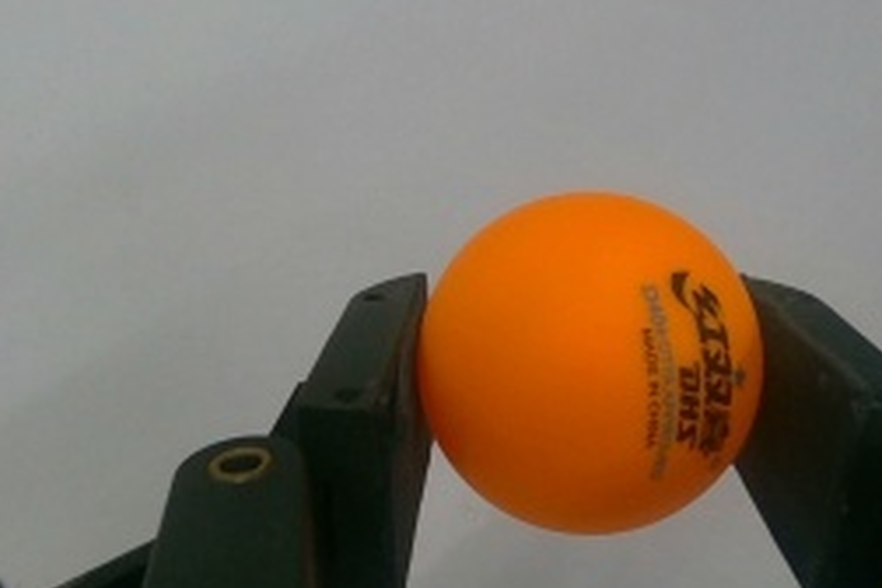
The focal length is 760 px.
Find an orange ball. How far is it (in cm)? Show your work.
Location: (589, 344)
Opposite edges: (469, 244), (709, 484)
Apparent span = sqrt((709 - 469)^2 + (484 - 244)^2) = 339 px
Physical span: about 4.0 cm
Distance from the camera = focal length * physical span / apparent span = 760 * 4.0 / 339 = 9.0 cm
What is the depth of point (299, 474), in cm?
7.1
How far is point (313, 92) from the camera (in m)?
0.221
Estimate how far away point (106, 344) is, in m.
0.178
